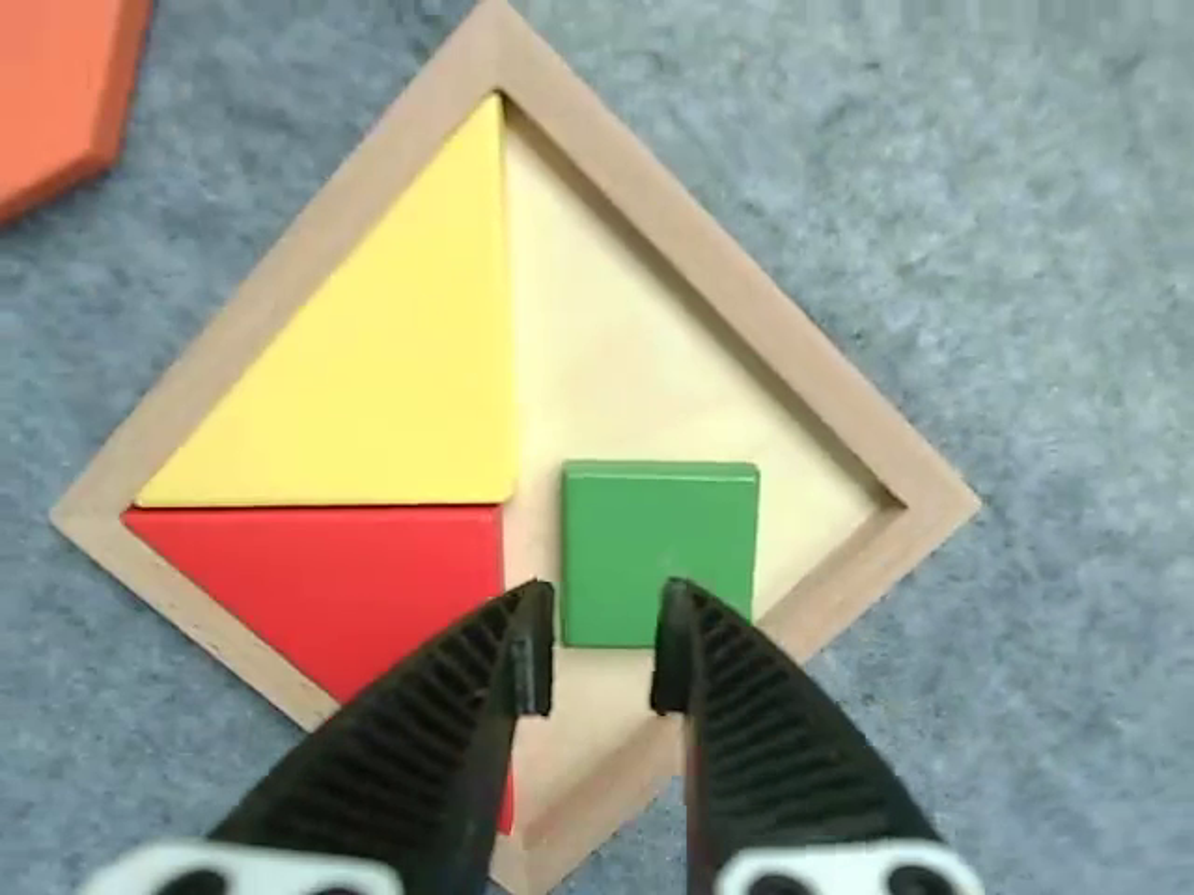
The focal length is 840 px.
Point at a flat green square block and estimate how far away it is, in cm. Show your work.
Position in the image: (661, 550)
Endpoints: (563, 553), (755, 556)
Size in pixels = sqrt((755 - 563)^2 + (556 - 553)^2) = 192 px
Actual size: about 3.5 cm
Distance = focal length * actual size / size in pixels = 840 * 3.5 / 192 = 15.3 cm
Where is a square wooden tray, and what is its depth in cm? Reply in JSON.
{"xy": [747, 306], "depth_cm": 14.4}
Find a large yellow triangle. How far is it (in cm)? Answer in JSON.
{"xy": [374, 373], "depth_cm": 14.6}
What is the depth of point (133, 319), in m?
0.153
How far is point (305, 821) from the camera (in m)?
0.079
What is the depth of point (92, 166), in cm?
14.1
